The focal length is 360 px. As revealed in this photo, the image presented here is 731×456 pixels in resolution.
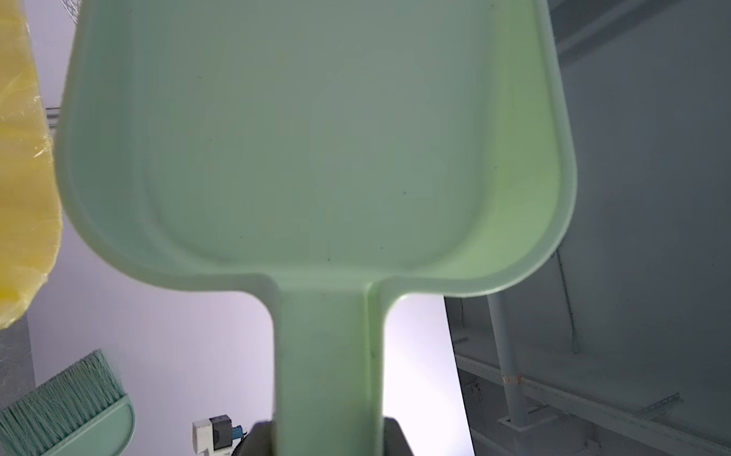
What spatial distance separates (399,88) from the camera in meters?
0.129

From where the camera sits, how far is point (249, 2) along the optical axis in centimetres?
12.1

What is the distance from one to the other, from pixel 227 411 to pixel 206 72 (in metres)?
0.852

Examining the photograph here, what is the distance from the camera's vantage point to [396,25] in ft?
0.431

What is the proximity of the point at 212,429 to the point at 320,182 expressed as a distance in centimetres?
44.5

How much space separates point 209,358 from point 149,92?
0.798m

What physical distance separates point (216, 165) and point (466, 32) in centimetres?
9.7

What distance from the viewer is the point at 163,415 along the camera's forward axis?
0.734m

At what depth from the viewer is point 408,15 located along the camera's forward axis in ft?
0.435

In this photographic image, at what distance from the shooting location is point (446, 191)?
0.418 ft

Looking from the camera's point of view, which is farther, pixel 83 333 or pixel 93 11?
pixel 83 333

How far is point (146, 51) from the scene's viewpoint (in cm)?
11.2

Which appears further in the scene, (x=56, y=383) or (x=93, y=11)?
(x=56, y=383)

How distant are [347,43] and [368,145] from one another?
34 mm

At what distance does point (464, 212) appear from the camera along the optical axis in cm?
12.7

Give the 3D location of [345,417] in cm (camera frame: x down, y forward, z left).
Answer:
(4.0, 8.3, 0.5)

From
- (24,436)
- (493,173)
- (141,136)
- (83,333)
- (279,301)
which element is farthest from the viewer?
(83,333)

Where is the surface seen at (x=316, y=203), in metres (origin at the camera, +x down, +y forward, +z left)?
(-0.007, 0.119, 0.016)

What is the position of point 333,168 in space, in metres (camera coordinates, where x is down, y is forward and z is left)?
(-0.018, 0.121, 0.011)

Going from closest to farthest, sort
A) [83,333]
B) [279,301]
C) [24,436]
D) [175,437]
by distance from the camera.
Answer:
1. [279,301]
2. [24,436]
3. [83,333]
4. [175,437]

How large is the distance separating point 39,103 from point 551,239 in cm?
23.9

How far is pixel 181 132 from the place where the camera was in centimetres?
11.2
